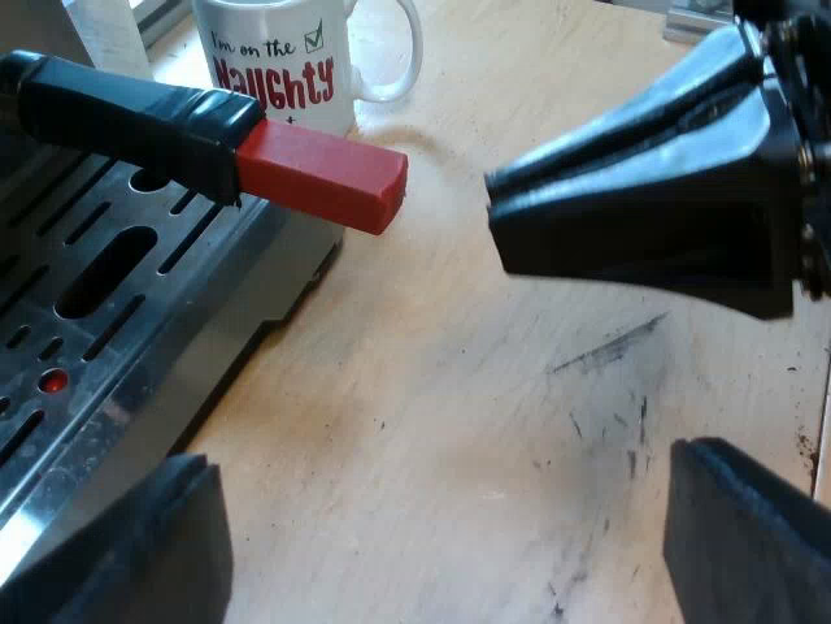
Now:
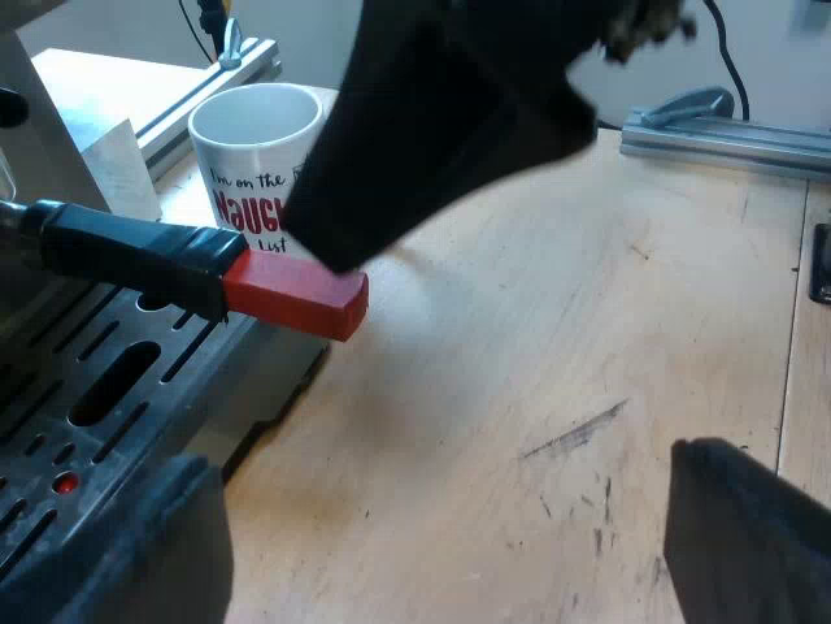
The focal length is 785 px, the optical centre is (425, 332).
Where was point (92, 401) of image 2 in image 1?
[82, 290]
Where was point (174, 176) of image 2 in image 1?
[168, 43]
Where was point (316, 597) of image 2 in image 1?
[328, 511]
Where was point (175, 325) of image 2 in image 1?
[174, 210]
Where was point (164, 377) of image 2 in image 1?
[162, 268]
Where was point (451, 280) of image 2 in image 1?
[475, 173]
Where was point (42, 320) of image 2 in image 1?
[23, 197]
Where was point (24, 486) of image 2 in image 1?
[6, 383]
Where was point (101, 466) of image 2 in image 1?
[94, 363]
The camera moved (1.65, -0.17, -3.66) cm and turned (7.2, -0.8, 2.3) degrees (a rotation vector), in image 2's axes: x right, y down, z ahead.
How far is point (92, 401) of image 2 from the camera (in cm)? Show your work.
Match in image 1: (82, 290)
Lens distortion: small
Without the rotation = (82, 290) rotated by (-7.2, 0.8, -2.3) degrees = (95, 402)
Disparity in x = 95 - 92 = 3 px, too small to triangulate
Depth by eye: about 36.6 cm
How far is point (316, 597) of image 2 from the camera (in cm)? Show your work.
Match in image 1: (328, 511)
Lens distortion: small
Without the rotation = (328, 511) rotated by (-7.2, 0.8, -2.3) degrees = (345, 622)
Disparity in x = 345 - 316 = 29 px
Pixels from centre = 345 - 425 = -80 px
Depth = (focal length * move right - pixels from centre * move ahead) / disparity = (785 * 1.65 - (-80) * (-3.66)) / 29 = (1295.25 - 292.8) / 29 = 1002.45 / 29 = 34.6 cm
